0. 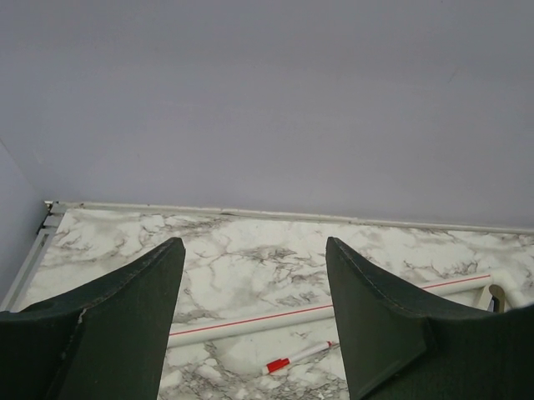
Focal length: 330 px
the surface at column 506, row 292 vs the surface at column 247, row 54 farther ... the surface at column 506, row 292
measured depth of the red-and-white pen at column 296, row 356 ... 487 mm
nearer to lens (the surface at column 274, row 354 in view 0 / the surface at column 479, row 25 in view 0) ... the surface at column 479, row 25 in view 0
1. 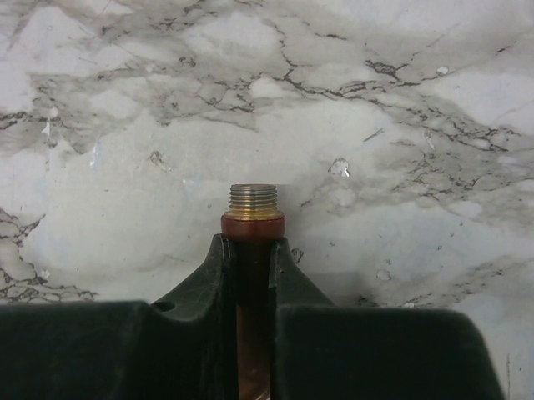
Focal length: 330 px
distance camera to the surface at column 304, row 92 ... 147 mm
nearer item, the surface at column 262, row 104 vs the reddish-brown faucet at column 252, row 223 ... the reddish-brown faucet at column 252, row 223
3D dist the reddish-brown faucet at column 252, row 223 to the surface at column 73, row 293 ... 111 mm
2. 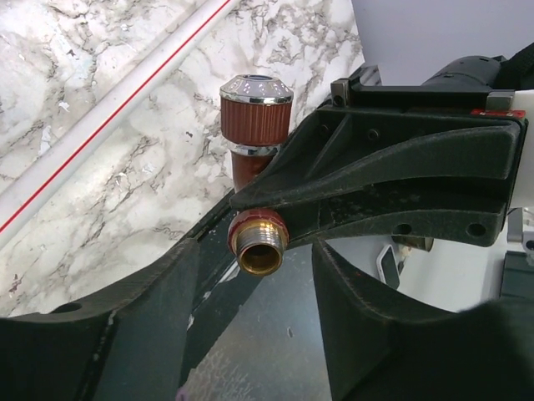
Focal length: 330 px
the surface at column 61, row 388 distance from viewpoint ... 56 mm
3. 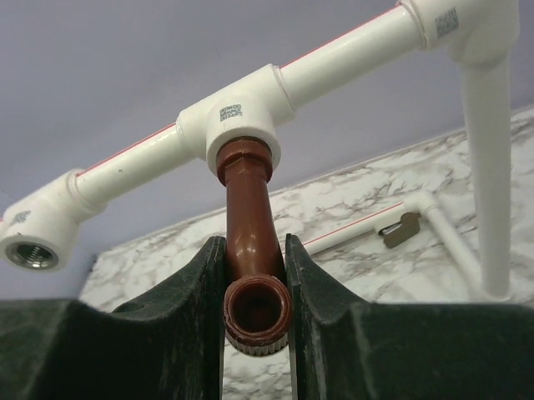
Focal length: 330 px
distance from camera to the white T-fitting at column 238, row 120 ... 149 mm
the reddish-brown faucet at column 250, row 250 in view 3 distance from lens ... 117 mm
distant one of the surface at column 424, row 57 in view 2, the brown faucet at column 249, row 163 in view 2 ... the surface at column 424, row 57 in view 2
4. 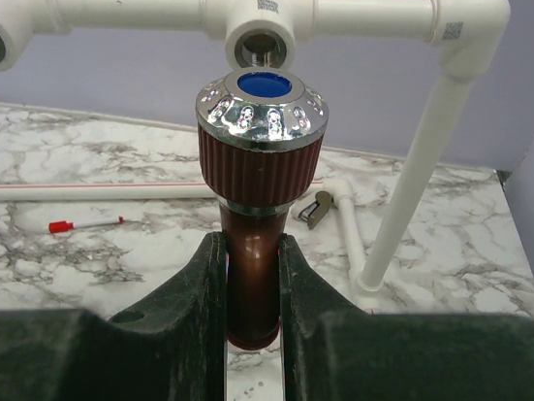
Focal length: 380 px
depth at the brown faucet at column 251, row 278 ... 126 mm
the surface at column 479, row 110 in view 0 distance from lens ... 467 mm
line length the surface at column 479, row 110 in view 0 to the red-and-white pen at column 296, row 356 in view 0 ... 448 mm
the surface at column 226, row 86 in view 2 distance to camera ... 162 mm
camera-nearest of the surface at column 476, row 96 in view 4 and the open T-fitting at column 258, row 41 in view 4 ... the open T-fitting at column 258, row 41 in view 4
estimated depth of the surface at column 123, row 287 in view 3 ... 764 mm
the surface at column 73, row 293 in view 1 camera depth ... 169 mm
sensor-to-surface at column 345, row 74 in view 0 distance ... 425 mm
